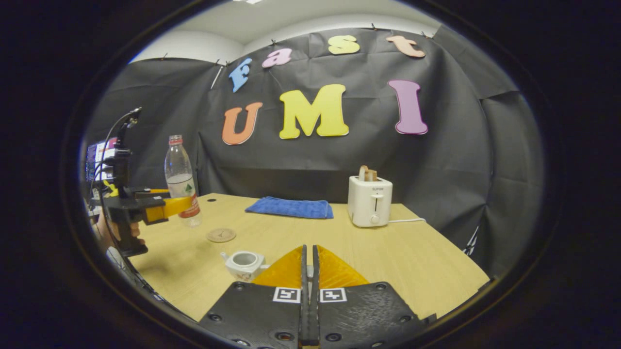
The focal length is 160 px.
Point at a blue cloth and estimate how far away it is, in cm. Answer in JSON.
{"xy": [304, 209], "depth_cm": 66.4}
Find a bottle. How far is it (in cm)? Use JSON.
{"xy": [177, 167], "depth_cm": 23.0}
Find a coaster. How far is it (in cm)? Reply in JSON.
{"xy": [220, 235], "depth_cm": 41.2}
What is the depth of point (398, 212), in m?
0.609
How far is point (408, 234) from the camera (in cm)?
40.7
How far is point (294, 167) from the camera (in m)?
0.812
